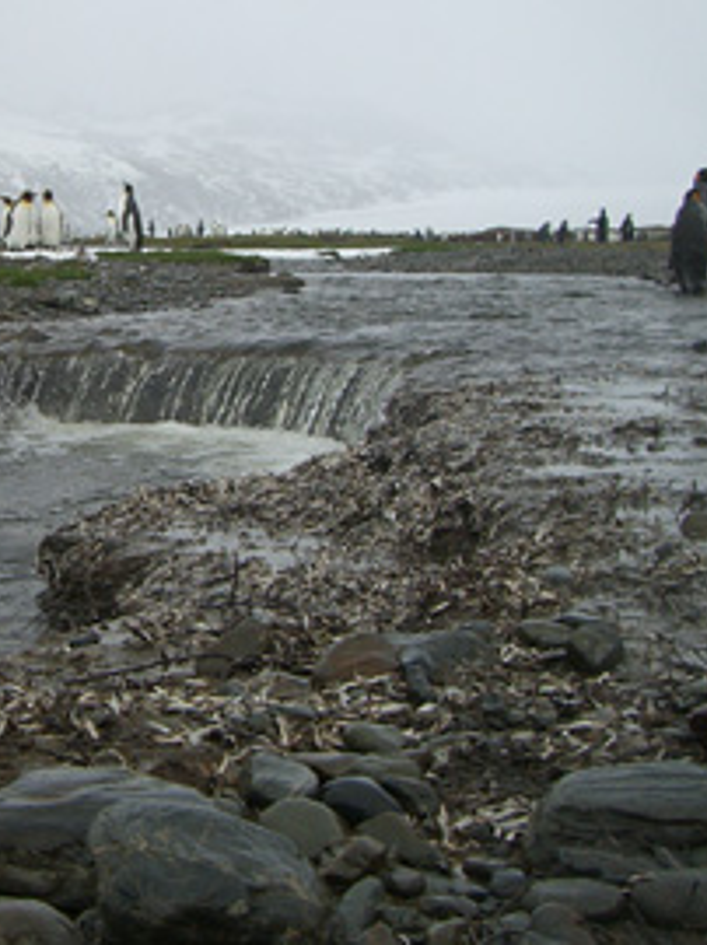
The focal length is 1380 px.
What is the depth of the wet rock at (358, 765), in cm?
152.6
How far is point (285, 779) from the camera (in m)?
1.502
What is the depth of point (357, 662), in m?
1.825
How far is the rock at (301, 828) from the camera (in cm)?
133.9
